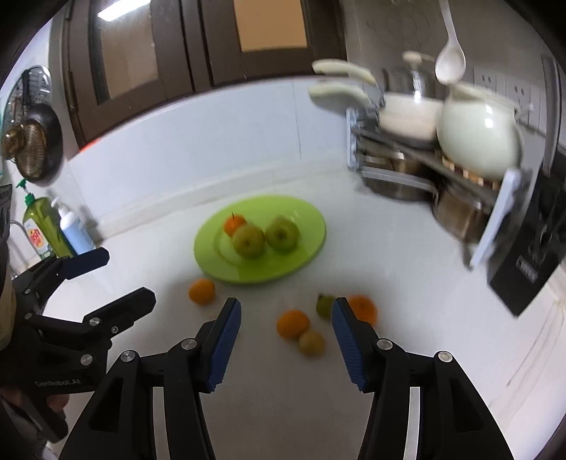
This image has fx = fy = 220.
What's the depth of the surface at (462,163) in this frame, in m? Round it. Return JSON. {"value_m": 0.22}
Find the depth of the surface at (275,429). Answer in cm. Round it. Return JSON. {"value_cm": 15}
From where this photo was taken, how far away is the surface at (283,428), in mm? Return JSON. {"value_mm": 150}
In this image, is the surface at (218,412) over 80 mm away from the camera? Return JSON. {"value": true}
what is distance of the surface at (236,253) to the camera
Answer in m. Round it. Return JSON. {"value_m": 0.31}
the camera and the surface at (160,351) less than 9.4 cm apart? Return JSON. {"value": false}
